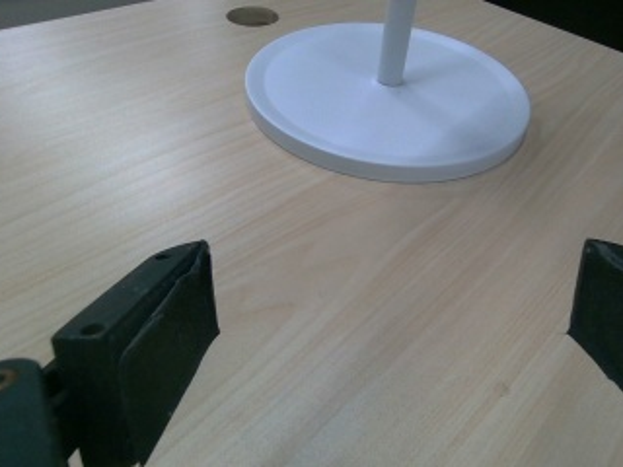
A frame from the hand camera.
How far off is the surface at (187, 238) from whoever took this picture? 211 millimeters.
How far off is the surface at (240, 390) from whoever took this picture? 160 millimeters.
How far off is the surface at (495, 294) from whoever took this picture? 191 millimeters.
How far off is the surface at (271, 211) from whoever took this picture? 225 millimeters.
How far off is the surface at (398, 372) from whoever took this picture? 165 millimeters.
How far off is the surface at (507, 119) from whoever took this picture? 276 millimeters.
